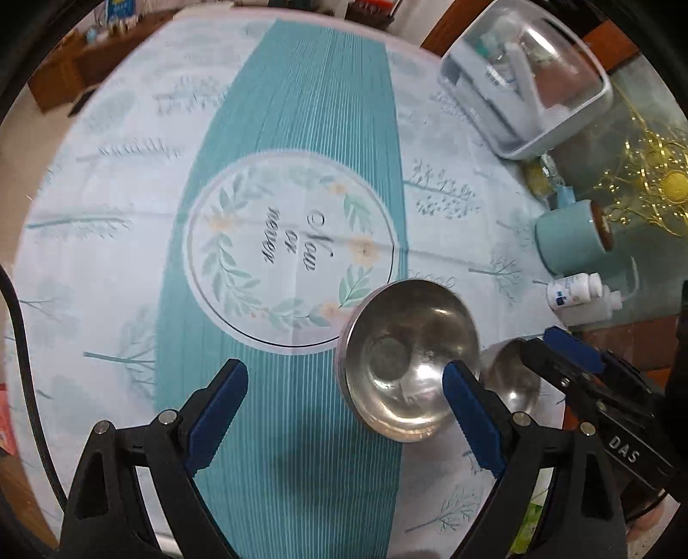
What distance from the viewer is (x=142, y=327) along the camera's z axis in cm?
16.9

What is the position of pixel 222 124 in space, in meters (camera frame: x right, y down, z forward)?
(-0.129, -0.179, 0.219)

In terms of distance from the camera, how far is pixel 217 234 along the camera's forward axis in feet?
0.664

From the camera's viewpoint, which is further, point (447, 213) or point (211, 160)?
point (447, 213)

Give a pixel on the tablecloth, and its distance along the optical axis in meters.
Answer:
(128,240), 0.174 meters

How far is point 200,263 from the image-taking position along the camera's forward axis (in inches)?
7.64

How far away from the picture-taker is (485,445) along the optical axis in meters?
0.070

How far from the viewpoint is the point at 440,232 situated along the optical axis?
0.277 metres

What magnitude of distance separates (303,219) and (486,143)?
0.364 meters

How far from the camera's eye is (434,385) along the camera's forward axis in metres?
0.189

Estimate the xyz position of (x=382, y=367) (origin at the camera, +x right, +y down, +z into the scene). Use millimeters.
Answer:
(29, 56, 188)

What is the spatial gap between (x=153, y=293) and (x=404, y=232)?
0.242 m

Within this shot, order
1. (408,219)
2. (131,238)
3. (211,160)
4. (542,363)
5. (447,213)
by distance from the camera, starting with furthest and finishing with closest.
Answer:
(447,213), (408,219), (211,160), (131,238), (542,363)

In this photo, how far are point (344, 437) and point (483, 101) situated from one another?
50.1cm

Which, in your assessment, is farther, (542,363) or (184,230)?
(184,230)

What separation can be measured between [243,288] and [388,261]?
135 millimetres

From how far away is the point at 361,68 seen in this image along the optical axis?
30.3 cm

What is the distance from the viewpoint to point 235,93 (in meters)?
0.230
